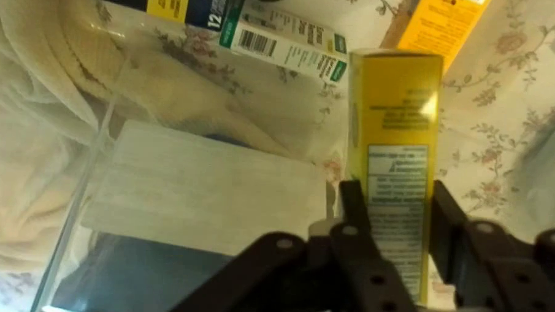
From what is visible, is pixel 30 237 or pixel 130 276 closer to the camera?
pixel 130 276

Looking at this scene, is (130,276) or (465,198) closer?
(130,276)

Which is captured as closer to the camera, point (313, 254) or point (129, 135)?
point (313, 254)

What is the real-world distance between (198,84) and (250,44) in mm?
68

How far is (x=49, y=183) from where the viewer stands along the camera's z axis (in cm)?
50.1

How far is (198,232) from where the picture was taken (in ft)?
0.936

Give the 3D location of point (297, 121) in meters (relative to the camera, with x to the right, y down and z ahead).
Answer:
(0.020, -0.035, 0.454)

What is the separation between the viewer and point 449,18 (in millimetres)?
341

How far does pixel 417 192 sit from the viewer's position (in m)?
0.150

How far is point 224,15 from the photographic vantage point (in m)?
0.376

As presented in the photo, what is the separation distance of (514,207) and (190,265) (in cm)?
41.2

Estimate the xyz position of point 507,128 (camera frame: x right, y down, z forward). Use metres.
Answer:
(0.240, -0.029, 0.452)

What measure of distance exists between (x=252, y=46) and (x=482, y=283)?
0.295 m

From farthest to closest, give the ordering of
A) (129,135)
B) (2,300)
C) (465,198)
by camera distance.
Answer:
(2,300) > (465,198) > (129,135)

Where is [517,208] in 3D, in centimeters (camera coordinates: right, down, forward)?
(28.1, 6.1, 50.6)

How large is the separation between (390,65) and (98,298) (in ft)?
0.649

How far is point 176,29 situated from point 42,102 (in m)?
0.128

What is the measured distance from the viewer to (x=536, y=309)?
0.084 metres

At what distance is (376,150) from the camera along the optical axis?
14.9cm

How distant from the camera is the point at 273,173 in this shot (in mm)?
336

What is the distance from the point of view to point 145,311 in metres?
0.250

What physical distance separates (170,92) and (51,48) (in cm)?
9.6

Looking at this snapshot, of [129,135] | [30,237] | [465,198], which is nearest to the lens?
[129,135]
